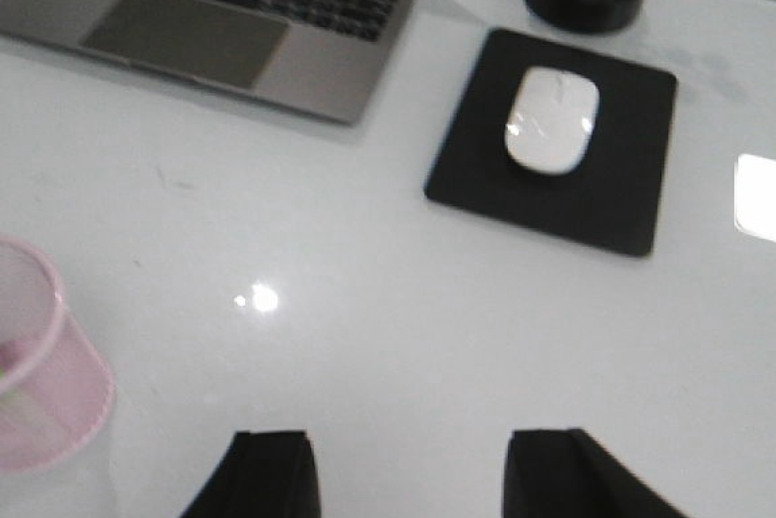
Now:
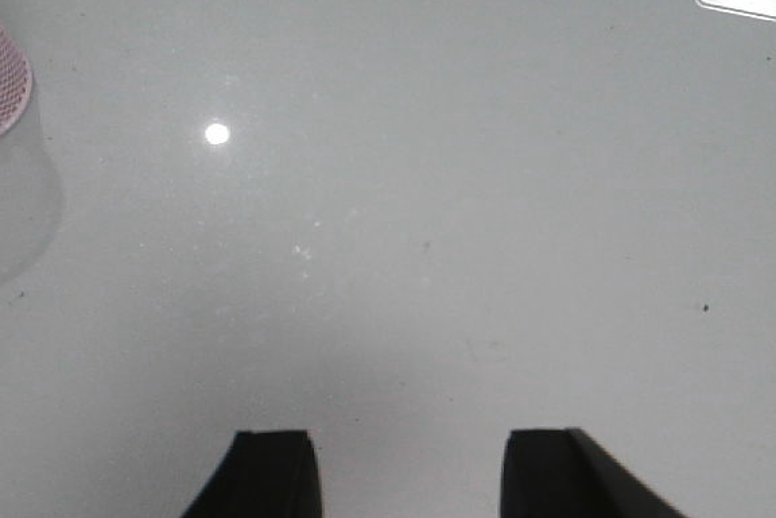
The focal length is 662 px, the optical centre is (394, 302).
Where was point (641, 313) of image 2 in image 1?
out of view
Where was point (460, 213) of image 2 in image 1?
out of view
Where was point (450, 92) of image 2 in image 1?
hidden
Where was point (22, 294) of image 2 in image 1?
out of view
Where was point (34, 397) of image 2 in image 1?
out of view
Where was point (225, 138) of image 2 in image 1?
hidden
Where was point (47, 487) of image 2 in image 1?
out of view
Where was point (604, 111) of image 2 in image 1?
[679, 483]
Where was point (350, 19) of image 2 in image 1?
[427, 358]
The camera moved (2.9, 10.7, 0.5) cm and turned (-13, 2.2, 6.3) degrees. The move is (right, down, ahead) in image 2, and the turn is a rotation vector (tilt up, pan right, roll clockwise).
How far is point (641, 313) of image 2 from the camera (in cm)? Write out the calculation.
In image 1: out of view, so can't triangulate
Depth by eye ≈ 35.0 cm
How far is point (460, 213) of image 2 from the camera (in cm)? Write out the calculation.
In image 1: out of view, so can't triangulate
Depth by eye ≈ 35.9 cm
